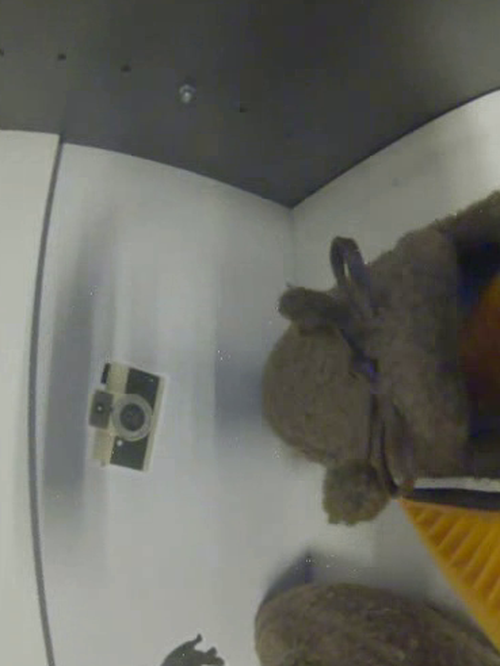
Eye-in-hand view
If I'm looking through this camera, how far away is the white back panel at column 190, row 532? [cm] I'd estimate 17.4 centimeters.
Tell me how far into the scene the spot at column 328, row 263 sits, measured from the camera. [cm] 23.4 centimeters from the camera.
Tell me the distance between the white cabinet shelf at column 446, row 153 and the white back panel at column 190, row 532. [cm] Around 21.4 centimeters.
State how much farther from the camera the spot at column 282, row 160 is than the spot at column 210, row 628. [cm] The spot at column 282, row 160 is 7.0 centimeters farther back.
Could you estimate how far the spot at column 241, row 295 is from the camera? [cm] Roughly 23.0 centimeters from the viewpoint.
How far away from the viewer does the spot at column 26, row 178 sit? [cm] 17.5 centimeters or so.
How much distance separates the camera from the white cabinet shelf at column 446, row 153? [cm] Roughly 16.1 centimeters from the viewpoint.
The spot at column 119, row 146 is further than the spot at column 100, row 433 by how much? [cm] The spot at column 119, row 146 is farther by 4.5 centimeters.
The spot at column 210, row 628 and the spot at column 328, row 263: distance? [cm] About 19.8 centimeters, straight-line.
